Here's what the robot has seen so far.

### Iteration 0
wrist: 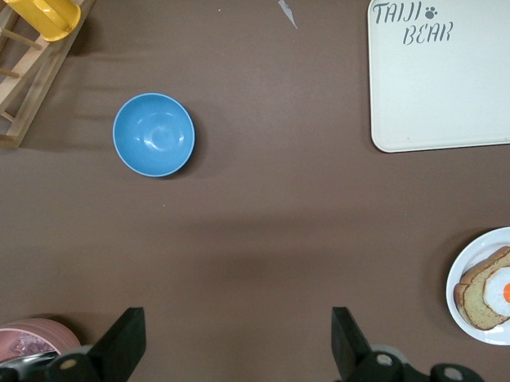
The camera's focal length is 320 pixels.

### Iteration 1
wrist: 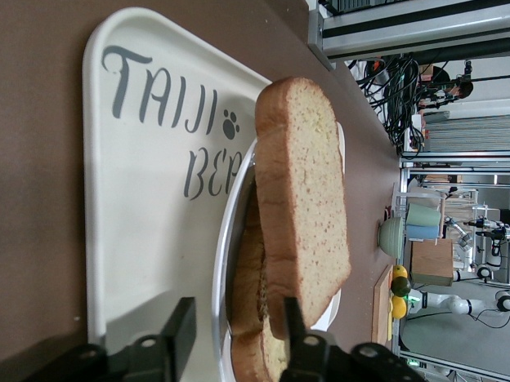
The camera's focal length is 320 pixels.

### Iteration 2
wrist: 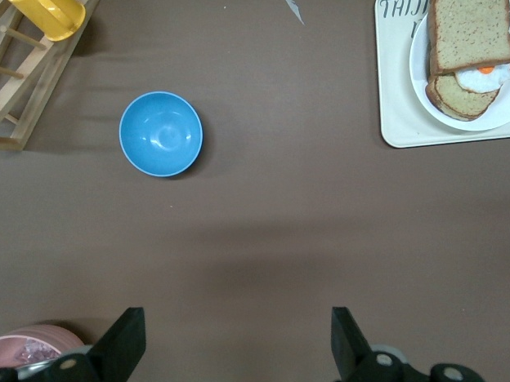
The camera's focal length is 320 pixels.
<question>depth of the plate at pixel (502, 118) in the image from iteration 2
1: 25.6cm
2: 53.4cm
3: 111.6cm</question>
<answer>2</answer>
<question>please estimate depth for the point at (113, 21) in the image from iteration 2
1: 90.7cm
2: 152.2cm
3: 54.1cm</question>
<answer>3</answer>
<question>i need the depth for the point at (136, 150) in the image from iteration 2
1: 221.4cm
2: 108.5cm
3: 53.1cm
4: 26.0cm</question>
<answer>3</answer>
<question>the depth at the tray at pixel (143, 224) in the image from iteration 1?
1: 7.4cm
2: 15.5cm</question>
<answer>2</answer>
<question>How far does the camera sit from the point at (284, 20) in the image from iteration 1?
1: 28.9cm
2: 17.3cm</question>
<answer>1</answer>
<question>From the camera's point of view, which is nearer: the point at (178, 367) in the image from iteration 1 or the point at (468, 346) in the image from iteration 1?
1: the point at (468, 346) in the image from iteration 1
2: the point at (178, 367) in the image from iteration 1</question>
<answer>2</answer>
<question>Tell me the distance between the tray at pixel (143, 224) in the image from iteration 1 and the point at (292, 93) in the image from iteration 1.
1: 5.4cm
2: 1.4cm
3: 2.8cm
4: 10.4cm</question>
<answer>4</answer>
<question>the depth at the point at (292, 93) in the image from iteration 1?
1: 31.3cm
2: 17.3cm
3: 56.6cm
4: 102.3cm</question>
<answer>2</answer>
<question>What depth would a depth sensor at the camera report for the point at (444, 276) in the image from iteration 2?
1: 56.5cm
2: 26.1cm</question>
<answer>1</answer>
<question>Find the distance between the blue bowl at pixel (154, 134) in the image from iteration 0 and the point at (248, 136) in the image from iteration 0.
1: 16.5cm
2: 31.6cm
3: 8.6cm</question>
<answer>1</answer>
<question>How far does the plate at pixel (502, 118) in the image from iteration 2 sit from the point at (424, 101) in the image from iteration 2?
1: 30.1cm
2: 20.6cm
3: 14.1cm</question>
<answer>3</answer>
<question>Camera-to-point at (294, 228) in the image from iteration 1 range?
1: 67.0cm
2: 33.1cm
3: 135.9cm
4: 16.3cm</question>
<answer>4</answer>
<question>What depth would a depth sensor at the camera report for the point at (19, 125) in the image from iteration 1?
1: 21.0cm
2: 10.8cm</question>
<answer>2</answer>
